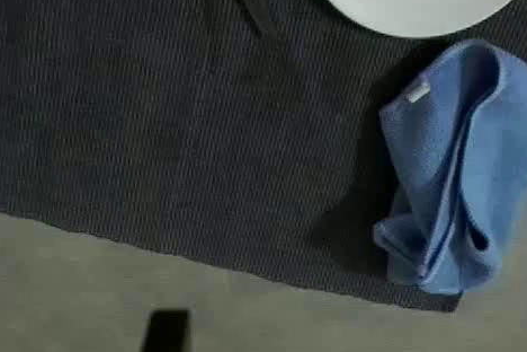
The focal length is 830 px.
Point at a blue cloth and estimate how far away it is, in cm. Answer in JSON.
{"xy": [475, 121], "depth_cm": 48.0}
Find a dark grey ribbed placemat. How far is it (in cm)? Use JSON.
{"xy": [85, 102], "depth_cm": 53.3}
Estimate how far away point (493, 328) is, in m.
0.624
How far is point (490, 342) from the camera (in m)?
0.631
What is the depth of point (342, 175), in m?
0.547
